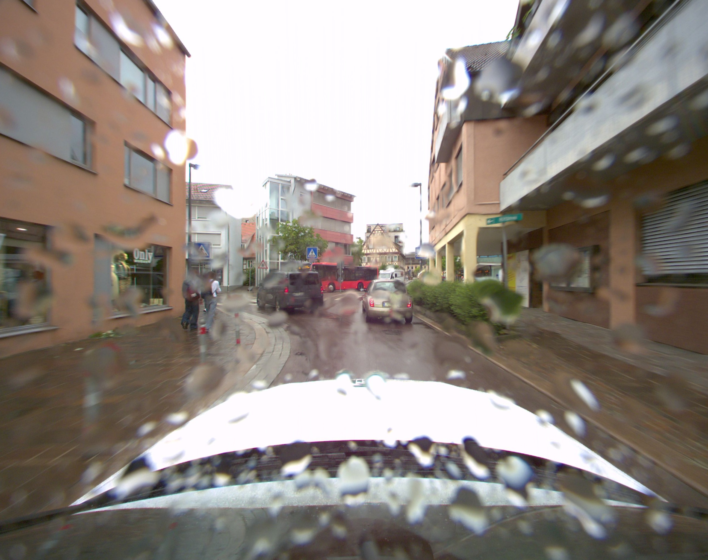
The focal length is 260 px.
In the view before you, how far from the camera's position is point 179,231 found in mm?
10319

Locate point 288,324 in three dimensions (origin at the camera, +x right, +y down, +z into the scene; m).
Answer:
(-2.36, 1.53, 8.95)

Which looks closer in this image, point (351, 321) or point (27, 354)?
point (27, 354)

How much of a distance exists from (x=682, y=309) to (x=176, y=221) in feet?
46.5

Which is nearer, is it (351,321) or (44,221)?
(44,221)

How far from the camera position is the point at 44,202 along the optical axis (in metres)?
5.73

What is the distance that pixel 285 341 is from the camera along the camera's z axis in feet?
21.4

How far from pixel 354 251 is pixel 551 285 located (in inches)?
1393

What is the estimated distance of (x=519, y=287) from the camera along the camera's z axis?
450 inches

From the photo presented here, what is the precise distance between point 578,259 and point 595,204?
1.57 meters

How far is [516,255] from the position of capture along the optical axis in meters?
11.8

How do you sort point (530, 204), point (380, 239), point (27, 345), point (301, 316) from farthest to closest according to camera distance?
1. point (380, 239)
2. point (301, 316)
3. point (530, 204)
4. point (27, 345)

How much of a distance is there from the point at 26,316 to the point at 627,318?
1429 centimetres

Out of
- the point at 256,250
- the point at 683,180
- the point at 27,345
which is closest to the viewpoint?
the point at 683,180

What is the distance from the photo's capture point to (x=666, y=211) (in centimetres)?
518

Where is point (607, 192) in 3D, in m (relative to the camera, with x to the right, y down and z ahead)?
(6.07, -2.08, 6.48)

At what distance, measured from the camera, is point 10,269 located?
579 centimetres

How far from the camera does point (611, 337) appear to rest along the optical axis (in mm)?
5681

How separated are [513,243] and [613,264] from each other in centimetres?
573

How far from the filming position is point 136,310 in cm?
841

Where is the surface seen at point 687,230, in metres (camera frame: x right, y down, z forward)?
(5.94, -0.86, 4.80)

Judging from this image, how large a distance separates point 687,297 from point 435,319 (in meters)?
5.91

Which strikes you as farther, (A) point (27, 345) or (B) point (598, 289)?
(B) point (598, 289)
